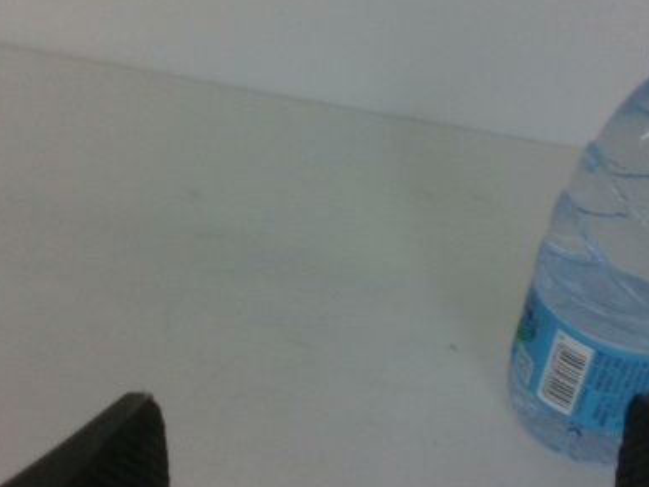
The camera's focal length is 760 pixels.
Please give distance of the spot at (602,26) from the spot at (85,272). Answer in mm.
335 millimetres
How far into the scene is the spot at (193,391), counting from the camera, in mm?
302 millimetres
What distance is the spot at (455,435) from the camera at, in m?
0.290 metres
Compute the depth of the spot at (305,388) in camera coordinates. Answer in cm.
30.6 centimetres
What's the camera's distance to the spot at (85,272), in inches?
14.2 inches
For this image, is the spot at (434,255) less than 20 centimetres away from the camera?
no
